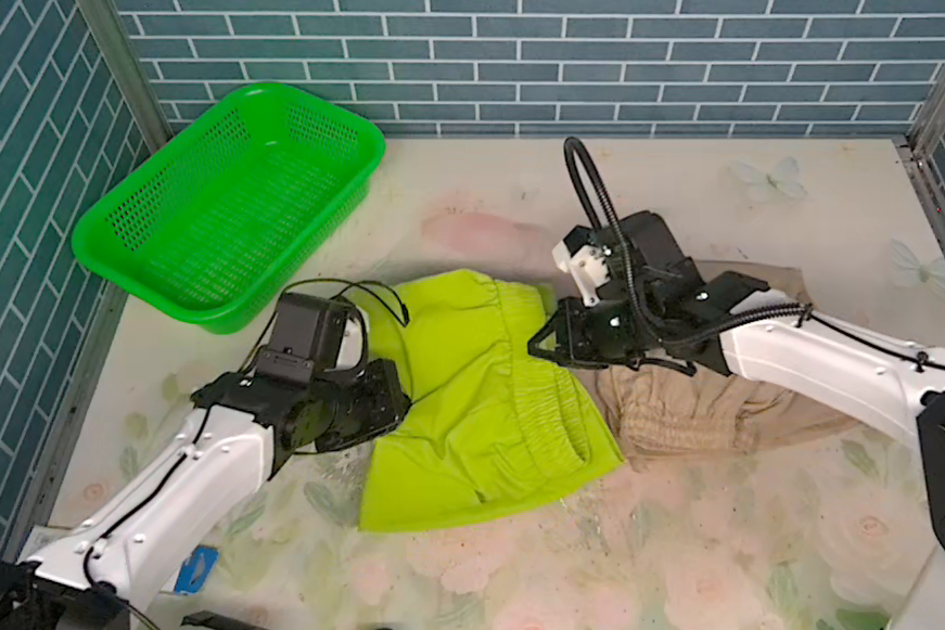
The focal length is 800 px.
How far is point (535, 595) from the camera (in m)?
0.82
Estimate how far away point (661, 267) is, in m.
0.71
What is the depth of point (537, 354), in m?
0.87
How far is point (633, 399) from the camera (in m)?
0.91
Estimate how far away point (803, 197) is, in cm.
118.7
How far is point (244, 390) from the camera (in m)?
0.63
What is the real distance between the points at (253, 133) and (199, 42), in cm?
15.0
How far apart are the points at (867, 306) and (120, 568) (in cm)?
93.3
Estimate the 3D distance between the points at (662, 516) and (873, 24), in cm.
73.2
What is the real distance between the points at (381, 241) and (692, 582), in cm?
58.8
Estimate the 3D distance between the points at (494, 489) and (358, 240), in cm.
43.8
